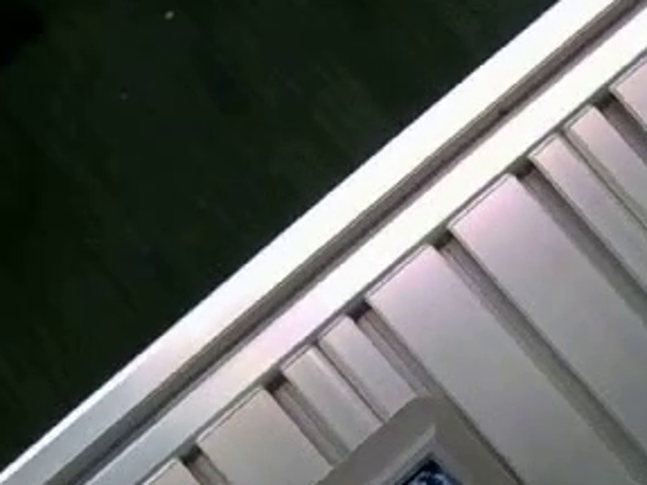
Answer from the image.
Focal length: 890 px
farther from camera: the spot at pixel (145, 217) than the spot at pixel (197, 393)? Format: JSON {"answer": true}
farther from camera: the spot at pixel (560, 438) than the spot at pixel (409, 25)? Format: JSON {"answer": false}
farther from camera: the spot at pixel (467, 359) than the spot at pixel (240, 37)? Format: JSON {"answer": false}
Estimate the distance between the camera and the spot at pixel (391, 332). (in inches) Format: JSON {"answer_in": 12.9}
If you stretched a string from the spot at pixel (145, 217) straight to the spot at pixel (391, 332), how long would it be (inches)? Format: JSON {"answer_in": 36.1}
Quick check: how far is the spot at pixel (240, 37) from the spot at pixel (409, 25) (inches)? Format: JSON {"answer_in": 8.7}
